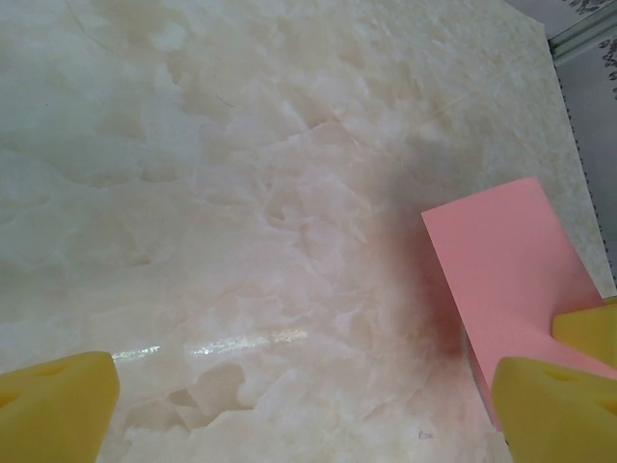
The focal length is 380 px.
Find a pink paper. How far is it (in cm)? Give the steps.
Pixel: (513, 267)
Opposite edges: (462, 317), (585, 270)
Size in the image = √((585 − 462)² + (317 − 270)²) = 132 px
Real size ≈ 7.9 cm
Depth = focal length × real size ÷ size in the image = 380 × 7.9 ÷ 132 = 22.7 cm
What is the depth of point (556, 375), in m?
0.079
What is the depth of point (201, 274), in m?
0.205
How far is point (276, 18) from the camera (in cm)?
27.8
